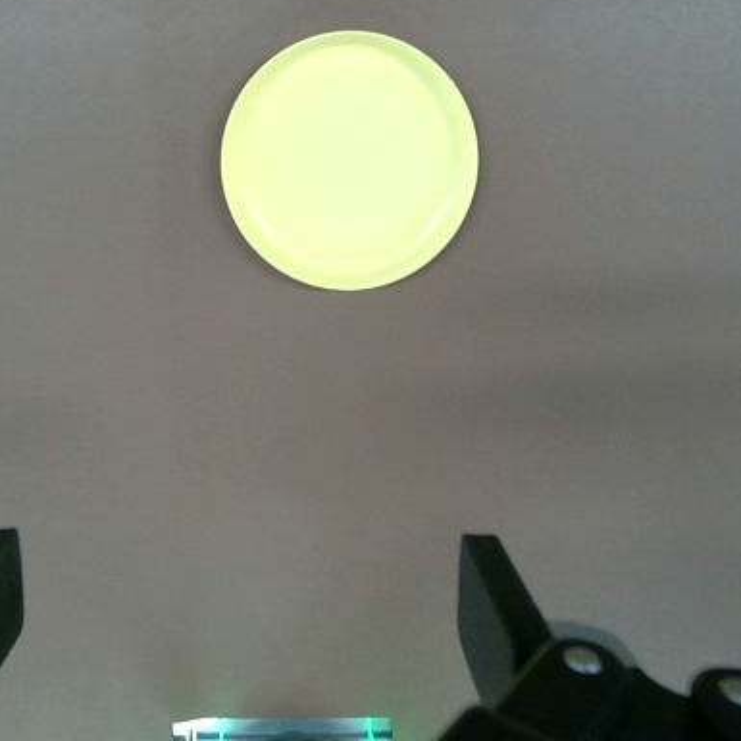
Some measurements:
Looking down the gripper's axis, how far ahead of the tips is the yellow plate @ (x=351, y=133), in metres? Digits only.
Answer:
0.390
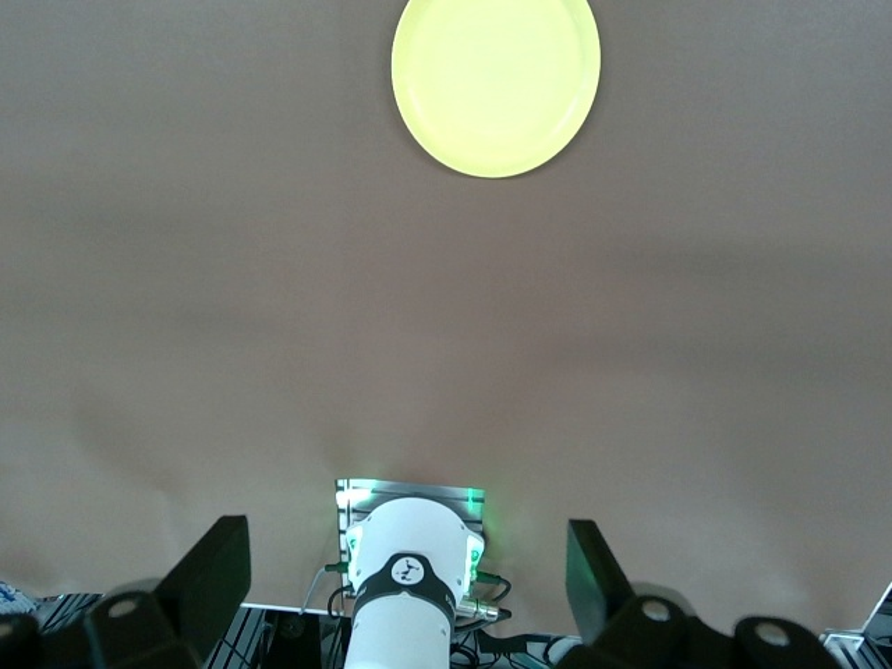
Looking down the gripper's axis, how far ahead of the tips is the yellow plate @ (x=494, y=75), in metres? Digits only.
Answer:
0.354
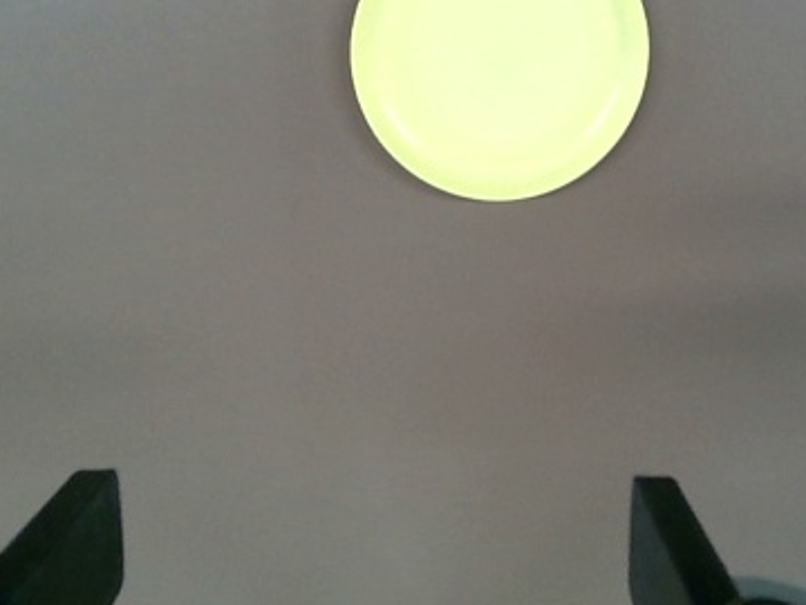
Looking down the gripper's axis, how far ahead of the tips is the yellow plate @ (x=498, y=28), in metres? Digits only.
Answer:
0.393
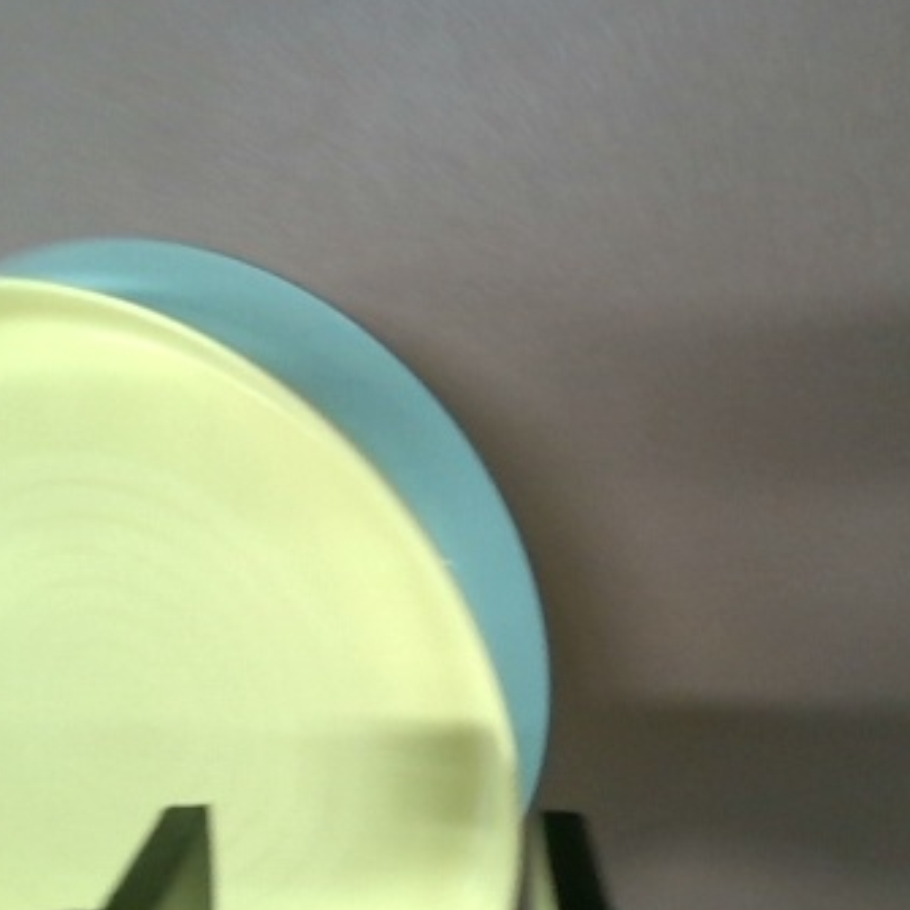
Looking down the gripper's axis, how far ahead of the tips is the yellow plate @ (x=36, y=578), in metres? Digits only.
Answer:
0.061
